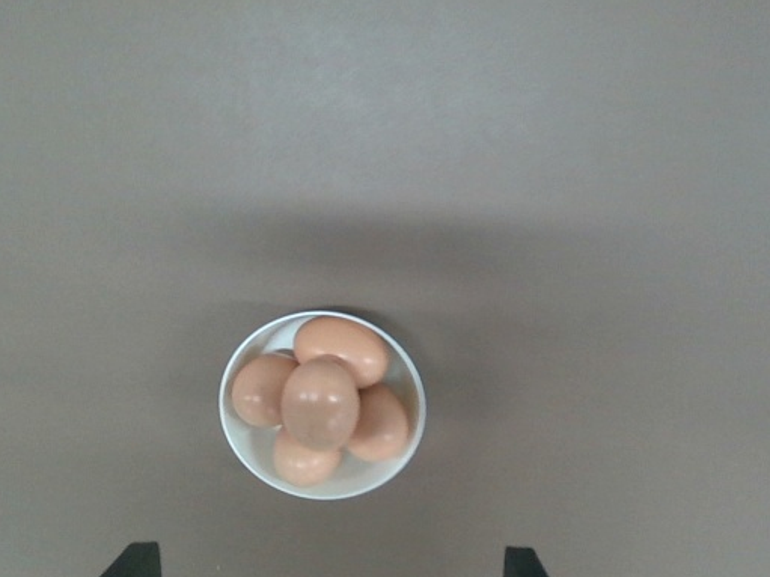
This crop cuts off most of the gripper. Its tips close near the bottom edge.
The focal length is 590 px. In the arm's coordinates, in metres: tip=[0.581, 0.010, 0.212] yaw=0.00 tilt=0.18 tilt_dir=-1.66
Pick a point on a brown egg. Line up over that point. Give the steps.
Brown egg: at (344, 339)
Spot straight below the gripper: (358, 365)
Gap right in the image ≈ -0.007 m
Gap up in the image ≈ 0.016 m
Image right, in the arm's axes = (cos(yaw), sin(yaw)) = (cos(0.00), sin(0.00)) = (1.000, 0.000)
Image up, in the arm's axes = (-sin(yaw), cos(yaw)) = (0.000, 1.000)
Move = gap right × image right + gap up × image up = -0.007 × (1.000, 0.000) + 0.016 × (0.000, 1.000) = (-0.007, 0.016) m
New position = tip + move = (0.581, 0.010) + (-0.007, 0.016) = (0.574, 0.026) m
Distance to move = √((-0.007)² + 0.016²) = 0.017 m
Lined up before moving (within 0.02 m)? 0.017 < 0.02, so yes
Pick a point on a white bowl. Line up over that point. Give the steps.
White bowl: at (253, 443)
Spot straight below the gripper: (358, 365)
Gap right in the image ≈ -0.065 m
Gap up in the image ≈ -0.052 m
Image right, in the arm's axes = (cos(yaw), sin(yaw)) = (cos(0.00), sin(0.00)) = (1.000, 0.000)
Image up, in the arm's axes = (-sin(yaw), cos(yaw)) = (0.000, 1.000)
Move = gap right × image right + gap up × image up = -0.065 × (1.000, 0.000) + (-0.052) × (0.000, 1.000) = (-0.065, -0.052) m
New position = tip + move = (0.581, 0.010) + (-0.065, -0.052) = (0.516, -0.042) m
Distance to move = √((-0.065)² + (-0.052)²) = 0.083 m
Lined up before moving (within 0.02 m)? 0.083 ≥ 0.02, so no
